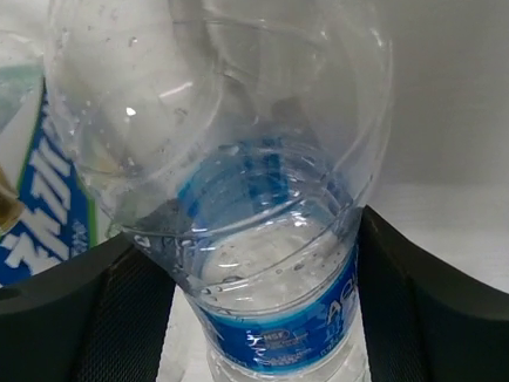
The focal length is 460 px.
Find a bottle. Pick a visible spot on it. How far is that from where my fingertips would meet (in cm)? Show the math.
Where the fingertips would meet: at (268, 210), depth ≈ 14.9 cm
Bottle: at (218, 61), depth ≈ 12.5 cm
Ahead = object depth - fingertip depth = 12.5 - 14.9 = -2.4 cm
Right of the fingertips ≈ -1.2 cm
Down from the fingertips ≈ -4.3 cm
Straight-line distance = sqrt(ahead^2 + right^2 + down^2) = sqrt((-2.4)^2 + (-1.2)^2 + (-4.3)^2) = 5.1 cm
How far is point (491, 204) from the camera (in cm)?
16.2
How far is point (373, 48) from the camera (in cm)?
12.1
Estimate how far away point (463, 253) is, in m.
0.187
